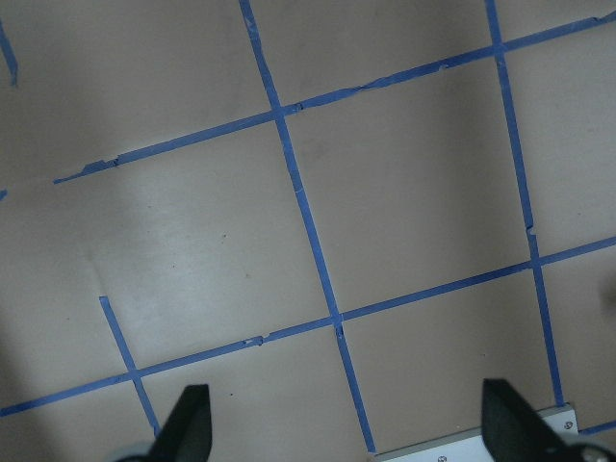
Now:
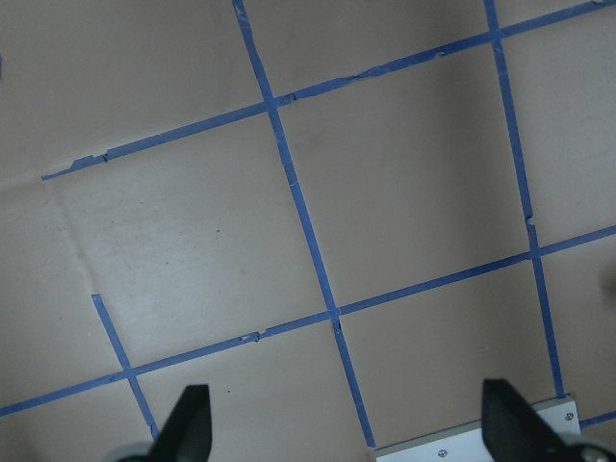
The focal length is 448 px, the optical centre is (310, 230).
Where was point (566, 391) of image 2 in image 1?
[565, 400]
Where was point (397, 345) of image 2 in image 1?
[399, 351]
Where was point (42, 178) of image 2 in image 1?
[54, 181]
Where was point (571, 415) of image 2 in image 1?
[570, 424]
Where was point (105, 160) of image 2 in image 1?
[115, 165]
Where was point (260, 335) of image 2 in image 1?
[263, 339]
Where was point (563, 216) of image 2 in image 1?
[564, 226]
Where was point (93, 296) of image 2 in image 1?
[101, 298]
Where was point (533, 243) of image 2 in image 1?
[534, 252]
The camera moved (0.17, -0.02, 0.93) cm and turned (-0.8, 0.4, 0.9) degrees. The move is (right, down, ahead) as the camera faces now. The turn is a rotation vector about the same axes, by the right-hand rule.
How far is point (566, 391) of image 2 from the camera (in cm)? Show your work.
In image 1: (565, 400)
Lens distortion: small
Without the rotation = (565, 400) rotated by (0.8, -0.4, -0.9) degrees = (562, 388)
Parallax in x = 562 - 566 = -4 px, too small to triangulate
Depth by eye ≈ 54.8 cm
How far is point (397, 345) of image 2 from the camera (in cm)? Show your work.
In image 1: (399, 351)
Lens distortion: small
Without the rotation = (399, 351) rotated by (0.8, -0.4, -0.9) degrees = (397, 343)
Parallax in y = 343 - 345 = -2 px, too small to triangulate
Depth by eye ≈ 52.5 cm
